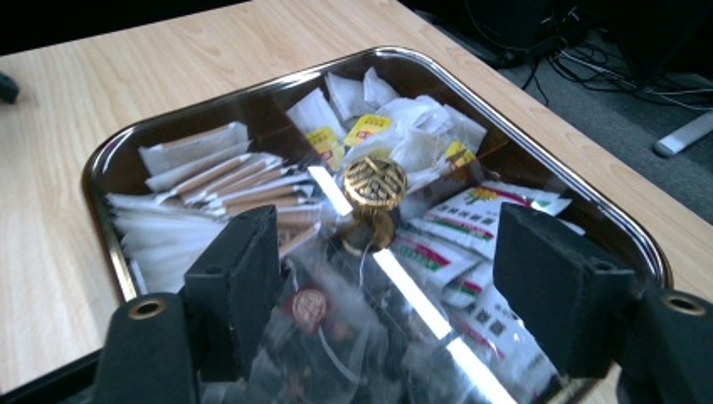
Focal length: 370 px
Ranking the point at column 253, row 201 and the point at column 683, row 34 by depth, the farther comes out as the point at column 683, row 34.
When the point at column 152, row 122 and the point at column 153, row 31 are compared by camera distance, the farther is the point at column 153, row 31.
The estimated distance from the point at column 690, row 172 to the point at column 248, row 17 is 61.8 inches.
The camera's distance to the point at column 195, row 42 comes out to 15.2 inches.
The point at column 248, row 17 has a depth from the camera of 16.7 inches.
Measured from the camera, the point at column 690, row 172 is 50.6 inches away.
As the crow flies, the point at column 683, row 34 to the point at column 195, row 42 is 57.5 inches.
